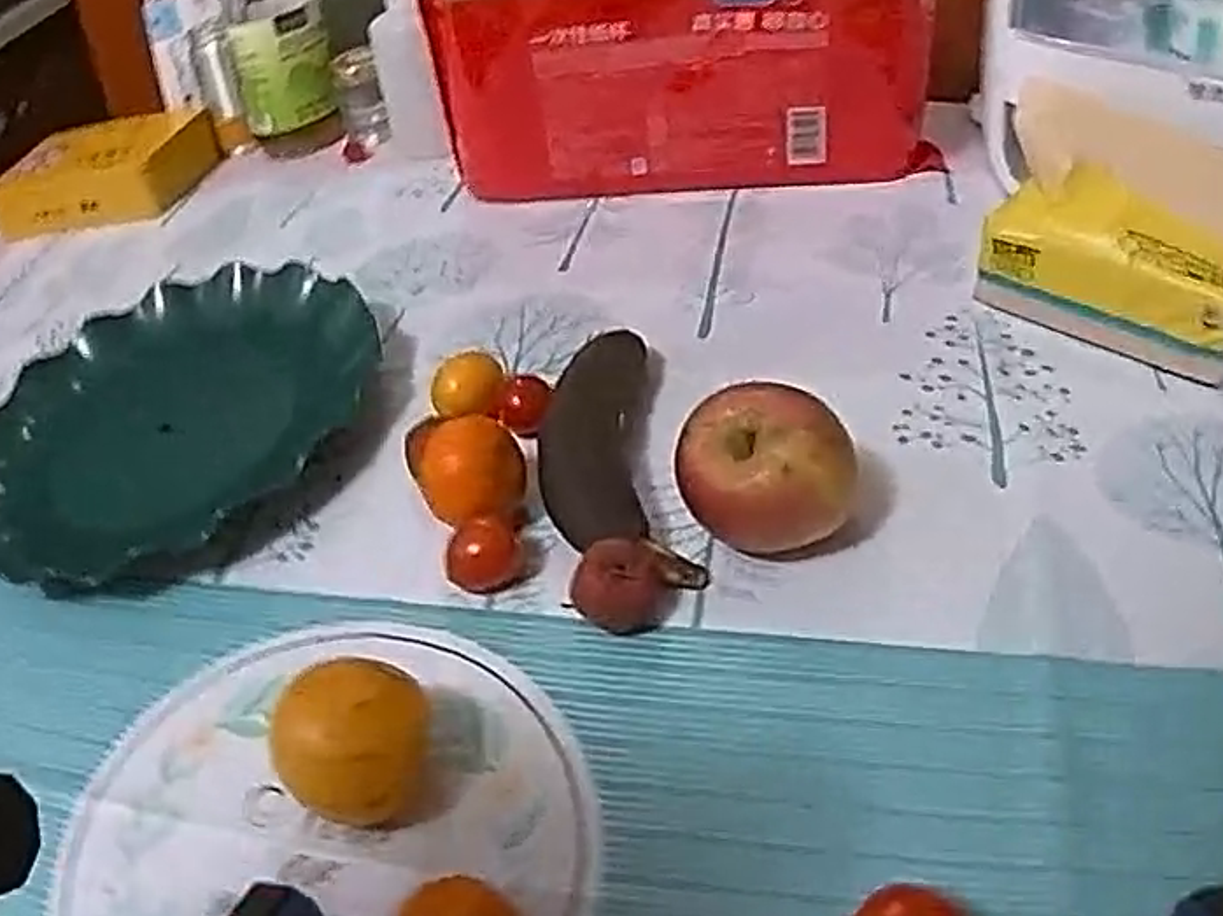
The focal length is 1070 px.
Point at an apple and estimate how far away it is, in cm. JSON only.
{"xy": [764, 465], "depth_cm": 38.2}
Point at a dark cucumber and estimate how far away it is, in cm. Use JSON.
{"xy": [589, 433], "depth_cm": 42.8}
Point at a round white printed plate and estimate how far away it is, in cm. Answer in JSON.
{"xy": [181, 820], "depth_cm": 34.3}
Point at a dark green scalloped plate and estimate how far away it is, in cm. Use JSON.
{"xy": [191, 408], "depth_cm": 49.7}
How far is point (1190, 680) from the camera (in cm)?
36.9
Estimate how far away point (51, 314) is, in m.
0.598
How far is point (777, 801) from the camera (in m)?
0.345
